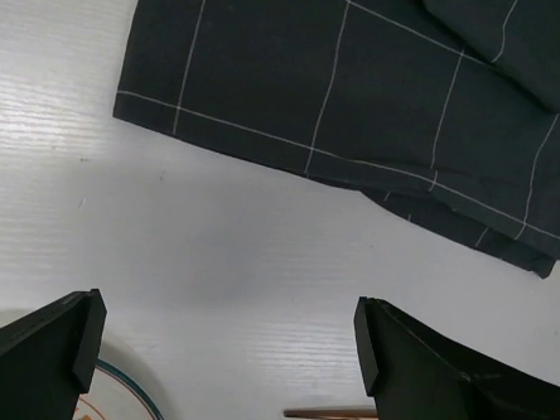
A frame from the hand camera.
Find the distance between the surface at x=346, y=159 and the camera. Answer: 33.7 centimeters
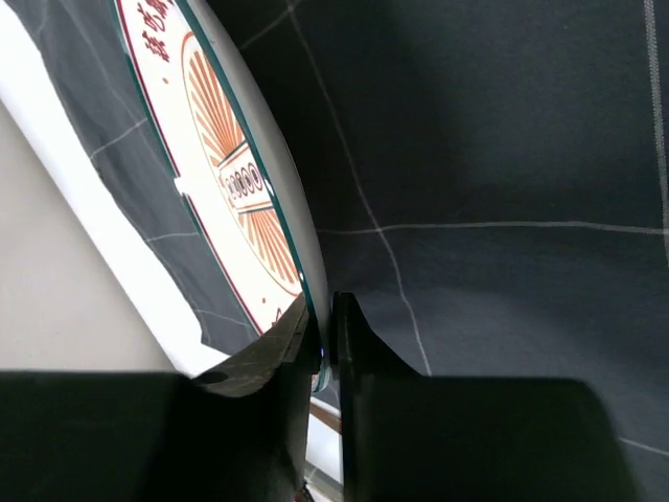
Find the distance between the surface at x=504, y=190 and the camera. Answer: 12.1 centimeters
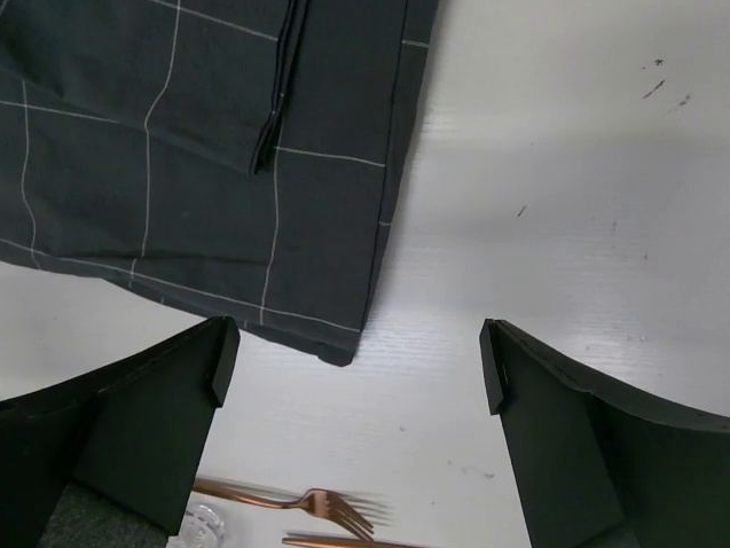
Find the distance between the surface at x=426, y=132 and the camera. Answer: 22.8 centimeters
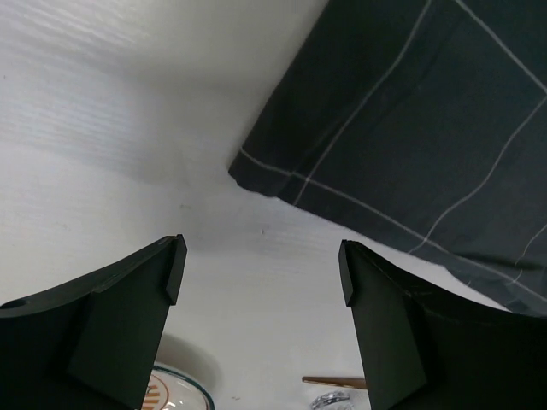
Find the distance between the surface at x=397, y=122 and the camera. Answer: 15.1 centimeters
